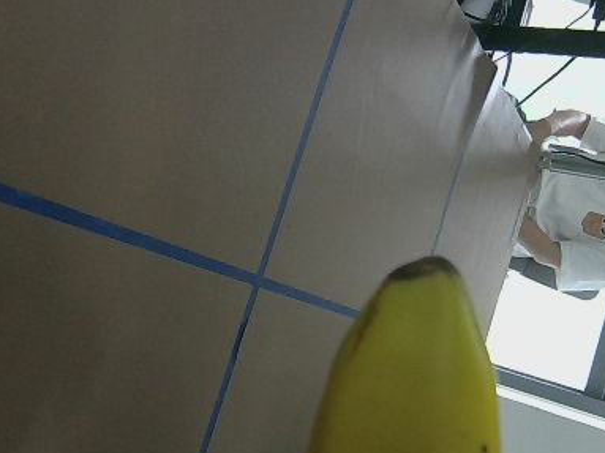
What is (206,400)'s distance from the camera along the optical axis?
24.99 inches

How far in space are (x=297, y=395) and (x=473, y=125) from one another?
484mm

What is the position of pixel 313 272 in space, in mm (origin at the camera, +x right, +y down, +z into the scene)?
(11, 47, 746)

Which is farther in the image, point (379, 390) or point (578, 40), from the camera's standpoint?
point (578, 40)

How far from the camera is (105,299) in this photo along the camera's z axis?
1.670 ft

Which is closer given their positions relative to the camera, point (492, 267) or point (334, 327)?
point (334, 327)

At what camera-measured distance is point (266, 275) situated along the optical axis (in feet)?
2.202

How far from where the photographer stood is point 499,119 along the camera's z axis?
1.132m

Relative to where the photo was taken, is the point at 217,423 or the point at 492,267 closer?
the point at 217,423

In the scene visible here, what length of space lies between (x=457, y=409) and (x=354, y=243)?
2.230 feet

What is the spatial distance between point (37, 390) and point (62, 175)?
0.141m

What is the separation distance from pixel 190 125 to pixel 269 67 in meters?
0.102

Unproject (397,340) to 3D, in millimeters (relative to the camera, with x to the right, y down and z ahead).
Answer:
(17, 21, 132)

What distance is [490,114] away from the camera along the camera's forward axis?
3.559ft

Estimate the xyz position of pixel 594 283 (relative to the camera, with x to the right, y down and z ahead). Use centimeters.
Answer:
(93.5, 18.2, 232.0)

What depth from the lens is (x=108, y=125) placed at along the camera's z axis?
47.8cm

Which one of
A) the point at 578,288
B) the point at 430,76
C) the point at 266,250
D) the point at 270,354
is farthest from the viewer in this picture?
the point at 578,288

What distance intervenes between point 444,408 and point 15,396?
0.398m

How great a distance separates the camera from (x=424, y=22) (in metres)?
0.835

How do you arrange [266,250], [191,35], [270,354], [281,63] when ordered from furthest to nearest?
[270,354]
[266,250]
[281,63]
[191,35]

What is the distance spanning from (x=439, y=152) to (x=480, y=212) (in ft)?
0.762

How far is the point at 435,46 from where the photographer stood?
2.865ft

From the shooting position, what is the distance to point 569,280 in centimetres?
232.3
